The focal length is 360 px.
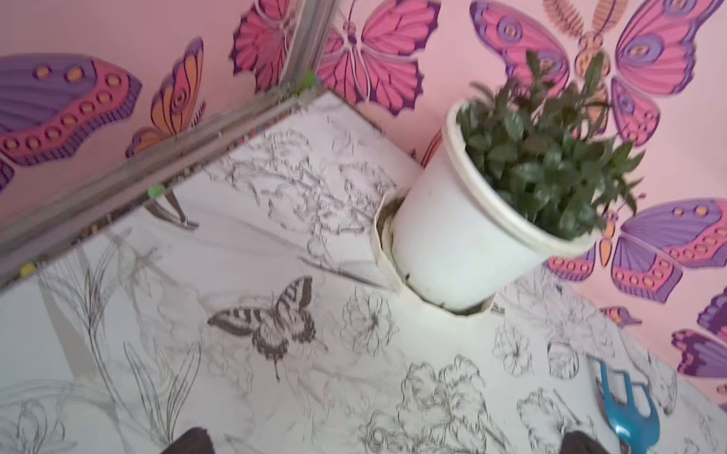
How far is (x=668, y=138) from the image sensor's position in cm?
39.3

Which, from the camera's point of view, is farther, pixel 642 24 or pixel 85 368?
pixel 642 24

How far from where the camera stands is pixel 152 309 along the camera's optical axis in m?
0.258

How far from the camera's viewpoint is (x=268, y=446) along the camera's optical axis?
23.4 centimetres

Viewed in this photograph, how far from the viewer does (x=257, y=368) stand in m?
0.261

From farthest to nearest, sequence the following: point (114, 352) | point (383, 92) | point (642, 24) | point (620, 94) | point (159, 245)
point (383, 92) > point (620, 94) > point (642, 24) > point (159, 245) > point (114, 352)

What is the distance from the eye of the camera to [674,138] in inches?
15.36

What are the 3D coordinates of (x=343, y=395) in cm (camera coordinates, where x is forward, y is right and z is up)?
(27.3, -1.5, -12.4)

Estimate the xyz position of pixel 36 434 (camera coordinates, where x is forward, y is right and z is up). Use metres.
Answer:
(0.197, -0.174, -0.105)

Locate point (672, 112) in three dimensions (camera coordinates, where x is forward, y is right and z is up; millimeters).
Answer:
(381, 346, 120)

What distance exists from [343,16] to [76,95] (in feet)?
1.099

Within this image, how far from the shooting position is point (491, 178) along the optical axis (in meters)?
0.286

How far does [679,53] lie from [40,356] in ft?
1.923

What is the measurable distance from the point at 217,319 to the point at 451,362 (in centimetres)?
21.1

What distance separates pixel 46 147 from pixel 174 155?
0.107 metres

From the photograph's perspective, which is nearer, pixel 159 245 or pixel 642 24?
pixel 159 245

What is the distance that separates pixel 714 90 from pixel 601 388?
32.4 cm

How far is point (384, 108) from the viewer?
1.757ft

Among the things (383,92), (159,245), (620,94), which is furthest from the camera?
(383,92)

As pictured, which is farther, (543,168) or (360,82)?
(360,82)

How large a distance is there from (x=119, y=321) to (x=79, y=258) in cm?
5.3

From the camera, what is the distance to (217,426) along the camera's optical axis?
9.06 inches

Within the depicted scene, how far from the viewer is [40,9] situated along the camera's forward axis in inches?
9.29
